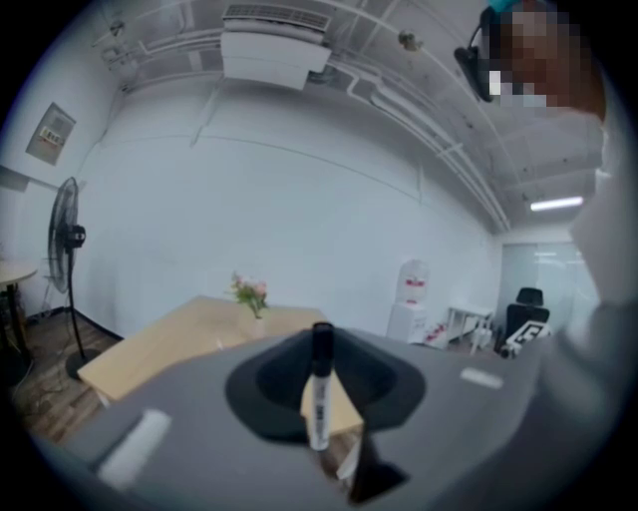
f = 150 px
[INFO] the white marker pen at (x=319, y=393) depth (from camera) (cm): 11.3
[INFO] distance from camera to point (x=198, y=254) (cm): 98.5
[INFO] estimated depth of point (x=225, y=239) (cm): 105.2
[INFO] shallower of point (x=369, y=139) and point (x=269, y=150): point (x=269, y=150)
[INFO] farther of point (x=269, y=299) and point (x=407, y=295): point (x=407, y=295)
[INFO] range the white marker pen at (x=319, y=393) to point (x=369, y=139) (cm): 216.3
